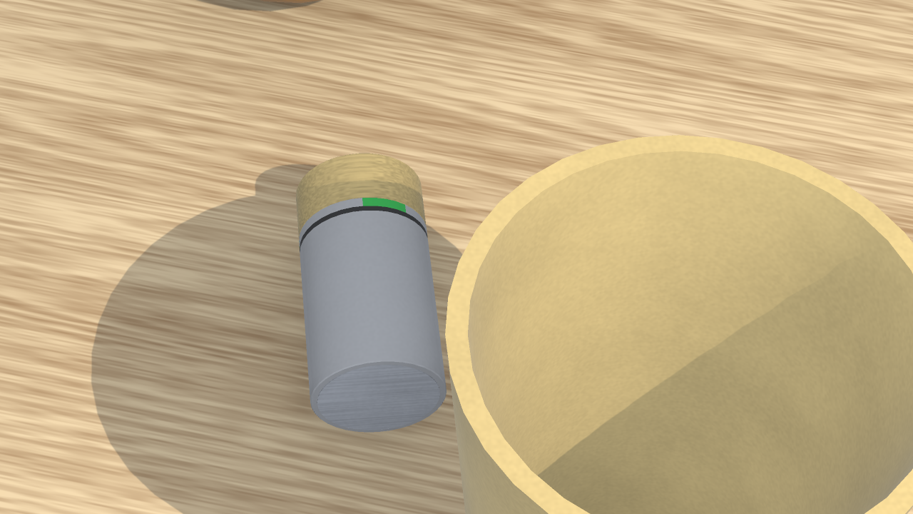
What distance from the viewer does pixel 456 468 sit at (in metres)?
0.337

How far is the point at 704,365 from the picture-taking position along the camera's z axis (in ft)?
0.934

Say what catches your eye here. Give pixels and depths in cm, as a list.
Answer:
- battery [368,295]: 32.8 cm

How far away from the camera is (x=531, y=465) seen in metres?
0.296

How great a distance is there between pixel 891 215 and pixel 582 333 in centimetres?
12.7

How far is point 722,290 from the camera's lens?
0.271 m

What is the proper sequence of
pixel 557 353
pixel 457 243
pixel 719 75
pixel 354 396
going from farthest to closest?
pixel 719 75, pixel 457 243, pixel 354 396, pixel 557 353

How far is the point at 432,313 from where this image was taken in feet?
1.099

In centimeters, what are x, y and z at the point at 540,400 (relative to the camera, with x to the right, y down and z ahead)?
(1.4, 2.4, 28.4)

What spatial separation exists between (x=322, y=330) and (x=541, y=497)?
0.119 metres

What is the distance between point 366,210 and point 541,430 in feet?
0.229

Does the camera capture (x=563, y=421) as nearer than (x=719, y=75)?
Yes

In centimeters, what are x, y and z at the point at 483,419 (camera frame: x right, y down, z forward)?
(0.3, 2.1, 22.3)

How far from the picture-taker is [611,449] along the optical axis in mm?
305

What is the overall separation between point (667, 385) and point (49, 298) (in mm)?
136

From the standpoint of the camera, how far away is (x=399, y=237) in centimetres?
33.9

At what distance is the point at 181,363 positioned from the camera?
13.71 inches

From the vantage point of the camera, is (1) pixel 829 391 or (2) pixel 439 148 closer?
(1) pixel 829 391
